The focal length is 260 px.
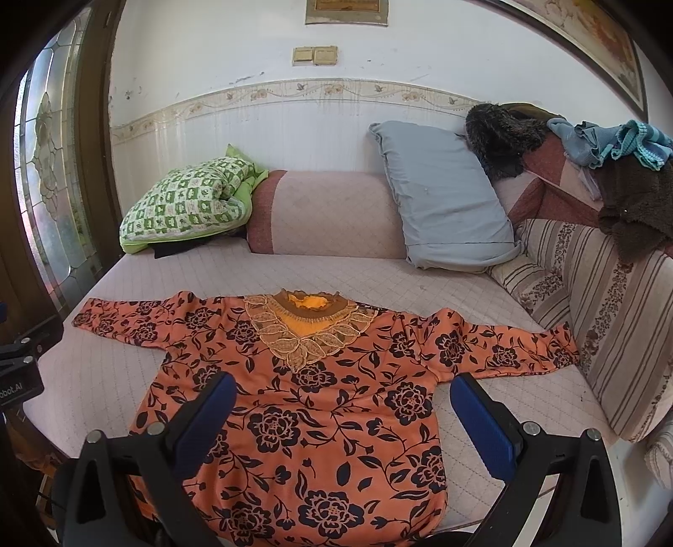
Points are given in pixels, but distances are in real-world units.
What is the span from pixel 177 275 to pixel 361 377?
0.591 m

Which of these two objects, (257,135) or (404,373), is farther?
(257,135)

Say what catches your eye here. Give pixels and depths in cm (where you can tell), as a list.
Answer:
- striped cushion (609, 319)
- blouse (319, 400): 37.3 cm

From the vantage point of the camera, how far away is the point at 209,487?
0.757ft

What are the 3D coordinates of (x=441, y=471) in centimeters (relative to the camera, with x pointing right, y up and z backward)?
(13.6, -24.3, -26.9)

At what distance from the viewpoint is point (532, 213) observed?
0.713 meters

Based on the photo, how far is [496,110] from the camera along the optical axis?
616 mm

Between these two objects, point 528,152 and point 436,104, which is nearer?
point 528,152

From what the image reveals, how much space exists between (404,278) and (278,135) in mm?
769

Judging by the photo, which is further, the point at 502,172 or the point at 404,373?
the point at 502,172

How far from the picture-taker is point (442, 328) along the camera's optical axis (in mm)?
477

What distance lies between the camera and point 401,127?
30.48 inches

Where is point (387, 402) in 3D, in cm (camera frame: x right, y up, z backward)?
(7.1, -16.8, -36.9)

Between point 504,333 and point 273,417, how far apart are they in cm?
50.7

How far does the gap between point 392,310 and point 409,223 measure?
0.860 feet

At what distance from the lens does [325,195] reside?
780 millimetres

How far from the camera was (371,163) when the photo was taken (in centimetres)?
95.6

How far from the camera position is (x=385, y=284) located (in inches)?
26.30
